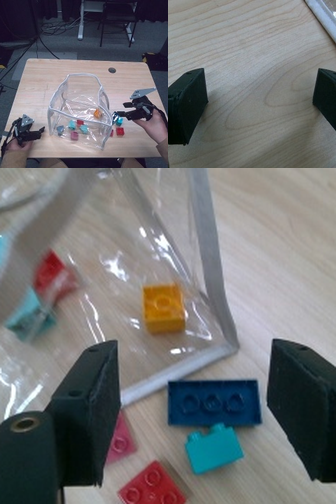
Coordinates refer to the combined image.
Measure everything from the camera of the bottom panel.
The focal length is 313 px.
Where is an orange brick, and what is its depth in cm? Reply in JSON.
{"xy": [164, 308], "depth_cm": 23.7}
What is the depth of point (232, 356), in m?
0.243
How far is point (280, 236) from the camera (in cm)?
28.5
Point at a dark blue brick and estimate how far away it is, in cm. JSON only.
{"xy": [216, 402], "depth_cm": 22.0}
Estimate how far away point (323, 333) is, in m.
0.245
